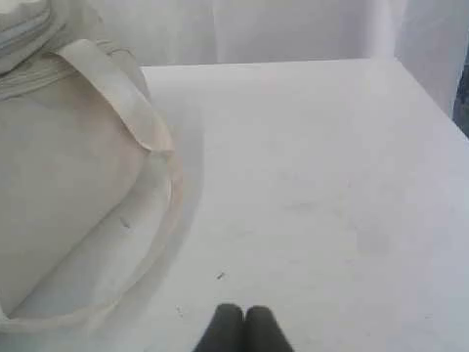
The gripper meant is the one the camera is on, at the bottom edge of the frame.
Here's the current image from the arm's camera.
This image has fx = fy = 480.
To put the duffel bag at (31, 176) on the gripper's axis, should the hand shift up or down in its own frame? down
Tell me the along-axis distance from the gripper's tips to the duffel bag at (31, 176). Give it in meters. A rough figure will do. around 0.23 meters
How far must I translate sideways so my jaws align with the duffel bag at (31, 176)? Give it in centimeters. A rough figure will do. left by 14 centimeters
